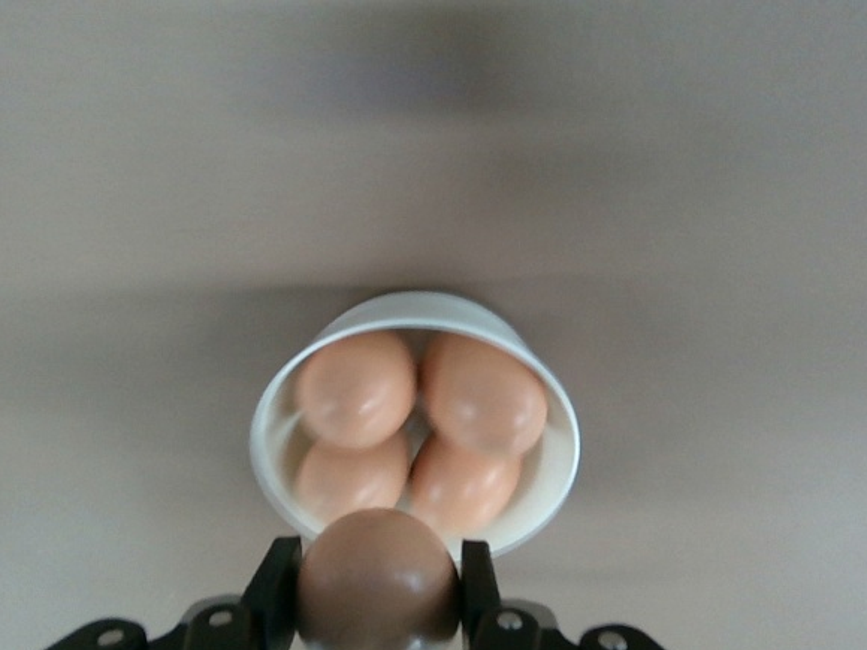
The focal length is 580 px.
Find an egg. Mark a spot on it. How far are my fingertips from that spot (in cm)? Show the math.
Where the fingertips would meet: at (384, 571), depth ≈ 16.4 cm
Egg: at (356, 381), depth ≈ 19.4 cm
Ahead = object depth - fingertip depth = 19.4 - 16.4 = 3.0 cm
Right of the fingertips ≈ -1.1 cm
Down from the fingertips ≈ -5.3 cm
Distance = sqrt(ahead^2 + right^2 + down^2) = sqrt(3.0^2 + (-1.1)^2 + (-5.3)^2) = 6.2 cm
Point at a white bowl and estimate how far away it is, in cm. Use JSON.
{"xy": [416, 314], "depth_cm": 19.9}
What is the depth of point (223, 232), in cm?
21.8
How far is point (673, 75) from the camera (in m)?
0.185
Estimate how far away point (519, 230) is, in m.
0.215
